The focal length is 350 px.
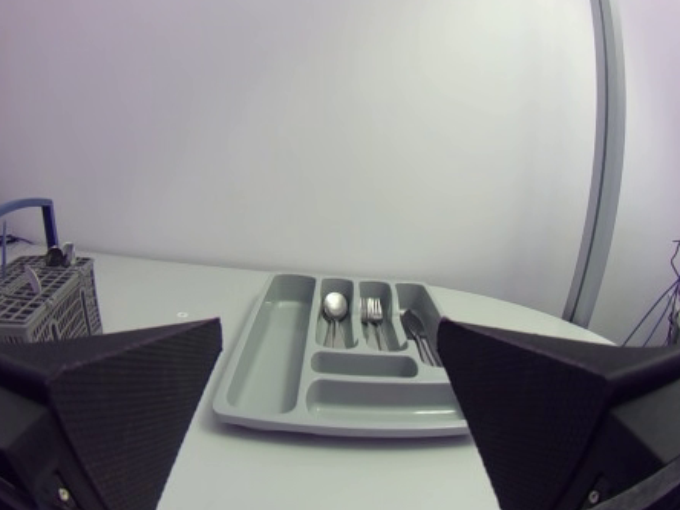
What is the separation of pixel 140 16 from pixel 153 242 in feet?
1.95

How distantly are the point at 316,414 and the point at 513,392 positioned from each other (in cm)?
32.6

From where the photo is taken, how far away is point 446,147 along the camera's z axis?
746mm

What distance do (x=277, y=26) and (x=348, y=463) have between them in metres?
0.81

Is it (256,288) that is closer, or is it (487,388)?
(487,388)

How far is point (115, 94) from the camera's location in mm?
669

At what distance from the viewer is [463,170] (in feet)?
2.50

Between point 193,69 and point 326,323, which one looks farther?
point 193,69

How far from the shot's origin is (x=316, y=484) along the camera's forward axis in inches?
10.17

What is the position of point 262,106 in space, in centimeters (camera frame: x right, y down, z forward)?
(-17.0, -32.7, 70.6)

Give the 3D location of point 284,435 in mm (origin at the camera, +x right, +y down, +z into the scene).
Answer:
(-55, 183, 316)

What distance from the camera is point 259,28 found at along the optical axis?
2.131 feet

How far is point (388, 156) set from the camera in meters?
0.75

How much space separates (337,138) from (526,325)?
553 millimetres

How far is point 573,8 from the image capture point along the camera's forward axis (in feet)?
2.06

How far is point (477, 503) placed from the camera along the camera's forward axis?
0.769 feet

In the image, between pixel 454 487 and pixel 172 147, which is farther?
pixel 172 147

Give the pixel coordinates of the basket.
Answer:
(19, 299)

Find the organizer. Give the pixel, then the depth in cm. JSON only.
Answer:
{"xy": [253, 362], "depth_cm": 43.1}
